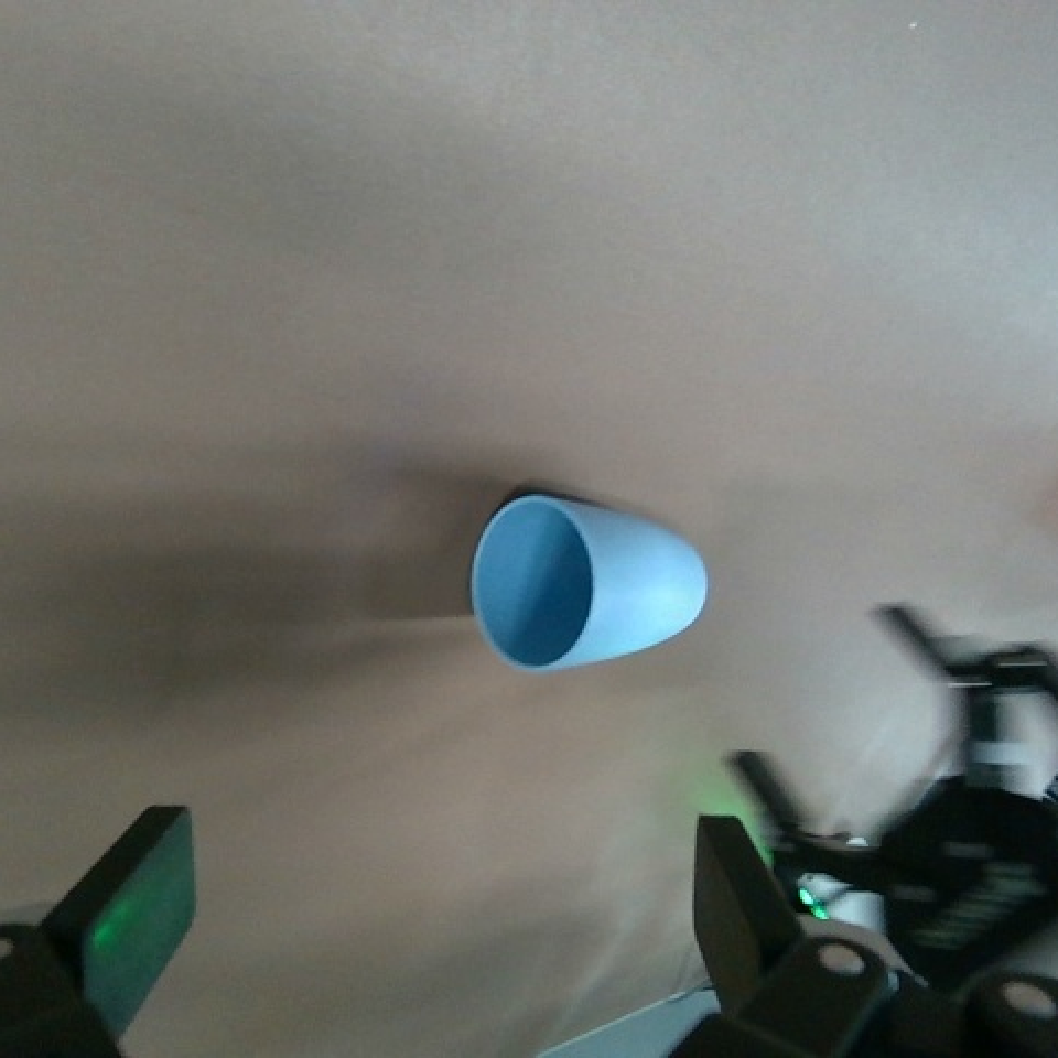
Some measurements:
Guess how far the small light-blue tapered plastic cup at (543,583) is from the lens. About 40.9 cm
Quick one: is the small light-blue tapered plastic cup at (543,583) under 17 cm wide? Yes
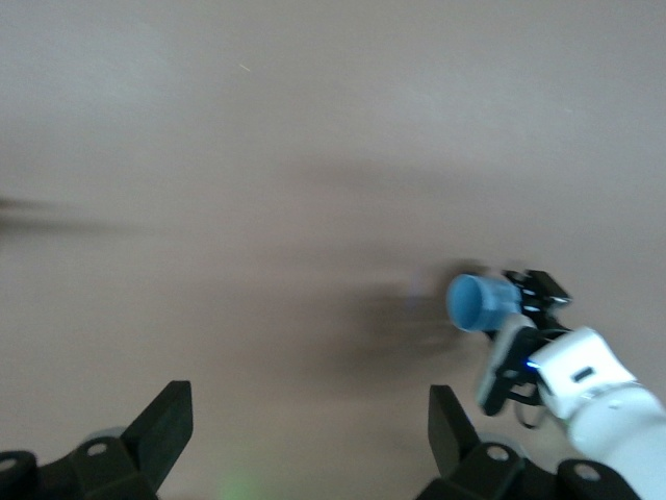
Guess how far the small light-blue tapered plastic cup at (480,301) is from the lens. About 51.6 cm
